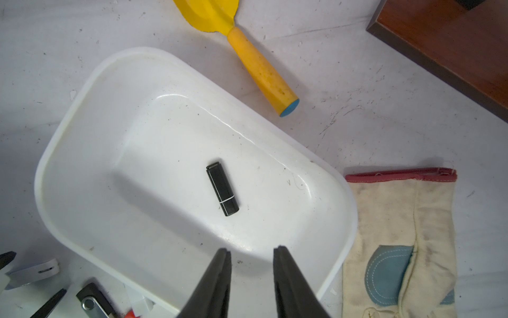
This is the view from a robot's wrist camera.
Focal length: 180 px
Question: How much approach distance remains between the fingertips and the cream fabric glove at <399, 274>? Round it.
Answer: Something like 3 inches.

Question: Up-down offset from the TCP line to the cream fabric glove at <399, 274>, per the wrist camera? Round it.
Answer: 5 inches down in the tool frame.

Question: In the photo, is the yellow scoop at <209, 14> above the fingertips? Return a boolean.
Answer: True.

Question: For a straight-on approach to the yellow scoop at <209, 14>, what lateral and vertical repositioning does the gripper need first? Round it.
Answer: The move is 2 inches to the left and 5 inches up.

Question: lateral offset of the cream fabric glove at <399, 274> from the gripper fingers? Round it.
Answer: Maybe 7 inches to the right.

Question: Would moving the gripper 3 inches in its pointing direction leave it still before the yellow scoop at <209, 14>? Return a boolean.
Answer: true

